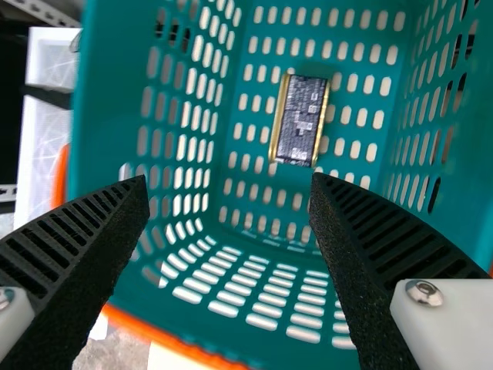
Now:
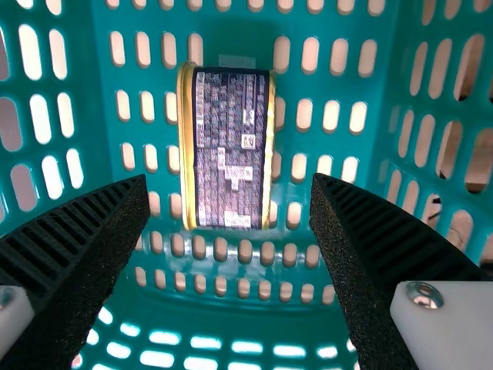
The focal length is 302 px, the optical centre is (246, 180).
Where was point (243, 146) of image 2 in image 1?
[308, 111]
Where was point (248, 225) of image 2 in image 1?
[304, 158]
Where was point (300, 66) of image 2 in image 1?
[346, 88]
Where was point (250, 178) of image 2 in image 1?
[310, 129]
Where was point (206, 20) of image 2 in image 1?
[298, 61]
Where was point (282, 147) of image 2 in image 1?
[330, 133]
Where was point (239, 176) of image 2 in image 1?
[305, 127]
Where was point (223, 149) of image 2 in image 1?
[298, 111]
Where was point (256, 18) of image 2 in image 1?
[324, 62]
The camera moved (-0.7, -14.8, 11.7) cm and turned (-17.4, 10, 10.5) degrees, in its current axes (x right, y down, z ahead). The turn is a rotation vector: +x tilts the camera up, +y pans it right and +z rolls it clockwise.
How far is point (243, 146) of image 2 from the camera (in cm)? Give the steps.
Same point in image 1: (308, 111)
Lens distortion: small
With the camera's turn undone = (308, 111) rotated by (17.4, -10, -10.5) degrees = (235, 0)
Parallax in y = 0 − 146 = -146 px
Pixels from centre = 0 − 180 = -180 px
Depth = (focal length × move down − pixels from centre × move ahead) / parallax = (302 × (-14.8) − (-180) × 11.7) / (-146) = (-4469.6 − (-2106)) / (-146) = -2363.6 / (-146) = 16.2 cm
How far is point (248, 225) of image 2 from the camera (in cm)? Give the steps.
Same point in image 1: (304, 158)
Lens distortion: small
With the camera's turn undone = (304, 158) rotated by (17.4, -10, -10.5) degrees = (239, 56)
Parallax in y = 56 − 225 = -169 px
Pixels from centre = 56 − 180 = -124 px
Depth = (focal length × move down − pixels from centre × move ahead) / parallax = (302 × (-14.8) − (-124) × 11.7) / (-169) = (-4469.6 − (-1450.8)) / (-169) = -3018.8 / (-169) = 17.9 cm
